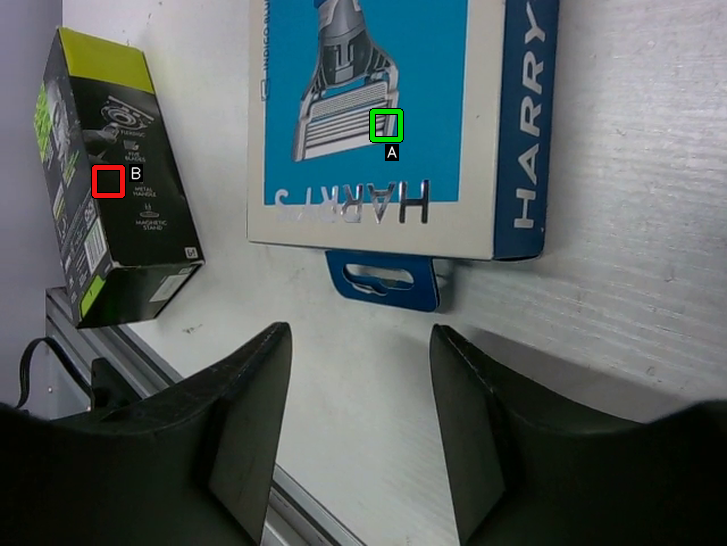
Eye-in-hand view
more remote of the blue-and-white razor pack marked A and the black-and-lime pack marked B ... black-and-lime pack
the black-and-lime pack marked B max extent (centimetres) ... 19.8
